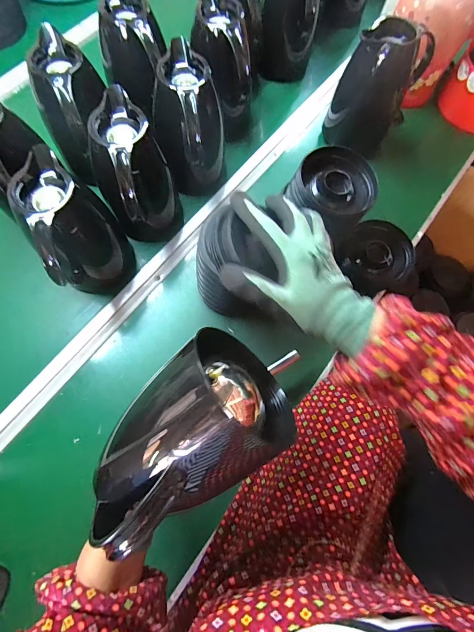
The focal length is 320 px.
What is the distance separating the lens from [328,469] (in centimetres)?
39.9

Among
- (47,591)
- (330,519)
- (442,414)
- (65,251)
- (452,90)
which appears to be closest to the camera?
(442,414)

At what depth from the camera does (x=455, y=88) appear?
0.694m

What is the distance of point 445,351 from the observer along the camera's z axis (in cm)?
26.5

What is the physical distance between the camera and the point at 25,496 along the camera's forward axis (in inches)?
18.19

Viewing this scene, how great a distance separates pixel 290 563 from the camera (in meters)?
0.357

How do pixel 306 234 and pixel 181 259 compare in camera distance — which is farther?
pixel 181 259

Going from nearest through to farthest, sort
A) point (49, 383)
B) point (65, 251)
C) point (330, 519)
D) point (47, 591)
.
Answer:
point (47, 591), point (330, 519), point (65, 251), point (49, 383)

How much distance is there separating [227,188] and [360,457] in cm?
51.4

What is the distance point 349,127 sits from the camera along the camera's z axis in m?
0.645

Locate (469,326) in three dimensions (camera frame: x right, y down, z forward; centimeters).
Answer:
(64.4, 3.0, 87.5)

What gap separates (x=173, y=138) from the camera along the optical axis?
0.565 m

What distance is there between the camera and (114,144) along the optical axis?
1.469ft

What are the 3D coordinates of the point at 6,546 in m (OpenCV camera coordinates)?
(-0.322, 0.322, 0.442)

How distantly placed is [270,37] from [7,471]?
0.959 m

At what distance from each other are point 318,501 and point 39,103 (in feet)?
2.307

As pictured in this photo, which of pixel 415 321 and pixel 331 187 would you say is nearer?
pixel 415 321

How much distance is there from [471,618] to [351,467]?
166 mm

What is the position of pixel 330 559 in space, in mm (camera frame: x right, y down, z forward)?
(108, 282, 366)

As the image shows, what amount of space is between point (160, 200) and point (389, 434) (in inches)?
19.61

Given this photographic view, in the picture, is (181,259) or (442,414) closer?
(442,414)

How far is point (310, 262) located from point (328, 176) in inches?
10.04

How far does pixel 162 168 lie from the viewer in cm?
51.0
